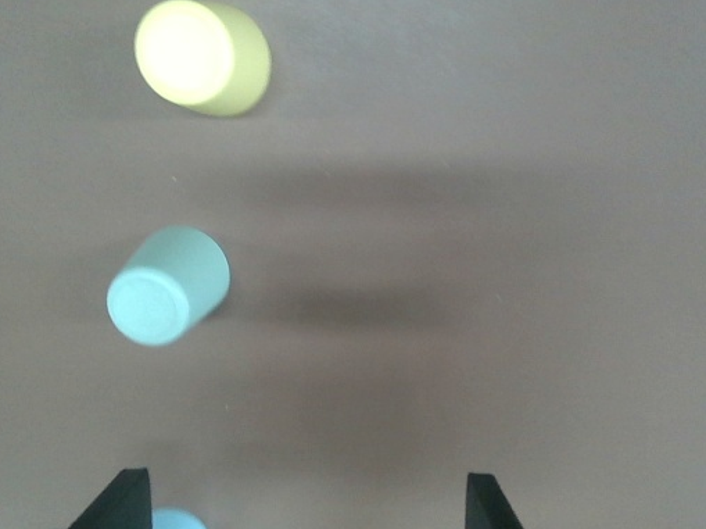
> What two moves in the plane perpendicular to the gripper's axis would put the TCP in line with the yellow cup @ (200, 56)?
Left by 7.2 centimetres, up by 17.5 centimetres
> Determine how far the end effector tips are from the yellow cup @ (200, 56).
About 24.9 centimetres
